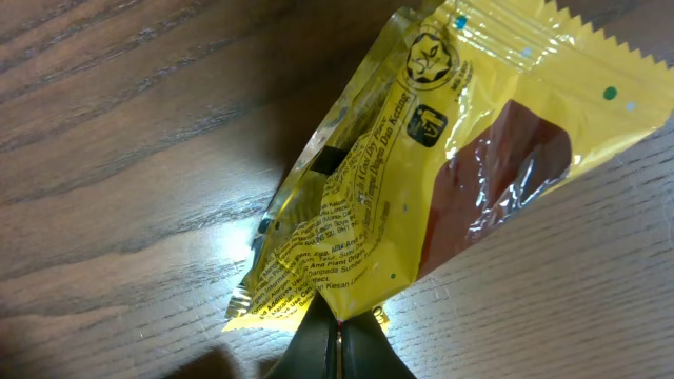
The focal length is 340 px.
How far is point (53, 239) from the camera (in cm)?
11.3
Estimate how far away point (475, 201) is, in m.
0.07
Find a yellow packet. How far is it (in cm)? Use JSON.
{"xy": [495, 100], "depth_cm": 7.1}
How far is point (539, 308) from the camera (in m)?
0.13
